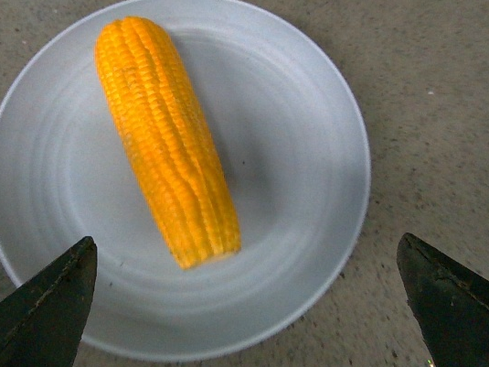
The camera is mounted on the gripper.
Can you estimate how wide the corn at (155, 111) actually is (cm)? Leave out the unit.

5

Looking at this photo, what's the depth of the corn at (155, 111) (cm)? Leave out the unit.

19

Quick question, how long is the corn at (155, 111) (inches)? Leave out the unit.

6

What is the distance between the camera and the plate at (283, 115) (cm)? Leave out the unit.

24

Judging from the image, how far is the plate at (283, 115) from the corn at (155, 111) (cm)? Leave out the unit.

9

